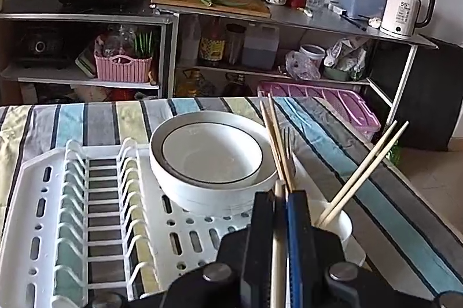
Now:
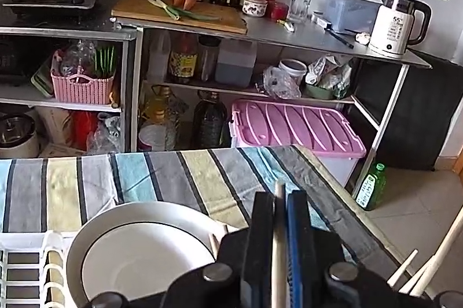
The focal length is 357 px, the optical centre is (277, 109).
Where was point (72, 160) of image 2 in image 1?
[136, 102]
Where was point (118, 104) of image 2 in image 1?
[157, 82]
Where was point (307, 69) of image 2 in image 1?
[325, 53]
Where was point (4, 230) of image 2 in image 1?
[85, 145]
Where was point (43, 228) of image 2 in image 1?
[118, 143]
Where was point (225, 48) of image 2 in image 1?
[250, 35]
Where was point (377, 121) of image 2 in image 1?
[390, 99]
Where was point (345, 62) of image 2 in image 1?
[359, 45]
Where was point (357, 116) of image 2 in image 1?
[372, 96]
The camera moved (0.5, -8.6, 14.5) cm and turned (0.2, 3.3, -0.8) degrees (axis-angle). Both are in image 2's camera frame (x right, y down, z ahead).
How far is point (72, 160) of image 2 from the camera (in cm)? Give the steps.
In image 1: (136, 102)
Lens distortion: too large to triangulate
Estimated depth ≈ 44.3 cm
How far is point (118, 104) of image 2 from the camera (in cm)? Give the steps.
In image 1: (157, 82)
Lens distortion: too large to triangulate
Estimated depth ≈ 112.3 cm
